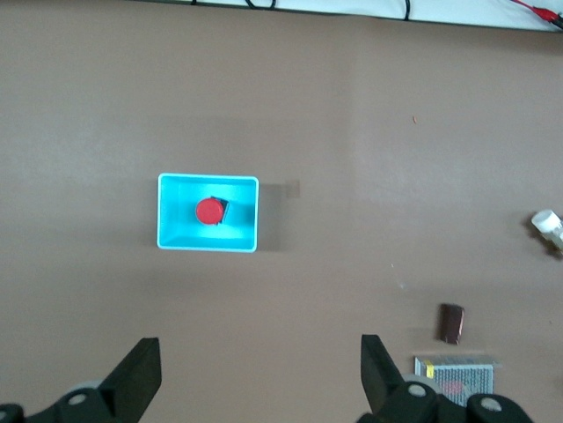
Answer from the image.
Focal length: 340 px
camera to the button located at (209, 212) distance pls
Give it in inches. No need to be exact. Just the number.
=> 19
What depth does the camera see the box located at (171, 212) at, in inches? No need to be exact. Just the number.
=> 21
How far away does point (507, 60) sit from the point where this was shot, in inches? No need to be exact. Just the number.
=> 22
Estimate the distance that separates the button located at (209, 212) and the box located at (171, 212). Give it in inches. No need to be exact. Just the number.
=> 3
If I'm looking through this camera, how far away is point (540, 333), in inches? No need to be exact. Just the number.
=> 23
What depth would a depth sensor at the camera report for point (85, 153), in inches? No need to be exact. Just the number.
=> 22
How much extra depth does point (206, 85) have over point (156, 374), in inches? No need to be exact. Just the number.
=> 16
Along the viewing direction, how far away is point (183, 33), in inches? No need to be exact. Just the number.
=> 21
